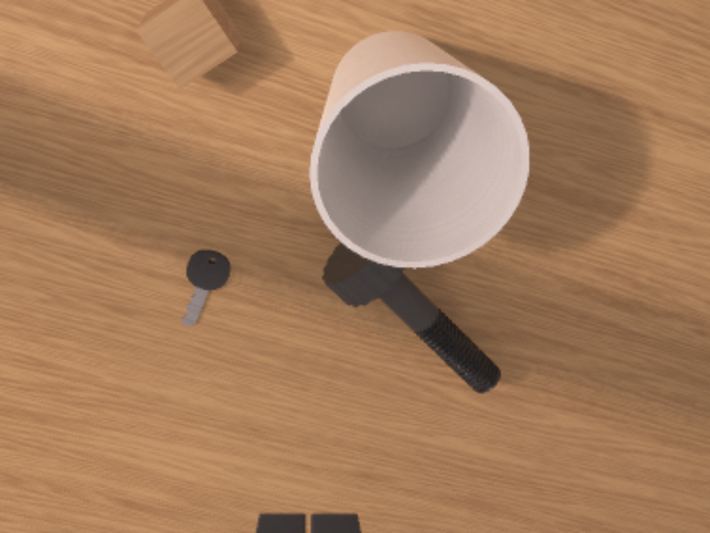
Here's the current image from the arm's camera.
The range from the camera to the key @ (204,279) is 0.497 metres.
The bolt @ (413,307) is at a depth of 0.480 metres.
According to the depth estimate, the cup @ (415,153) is 0.457 metres from the camera.
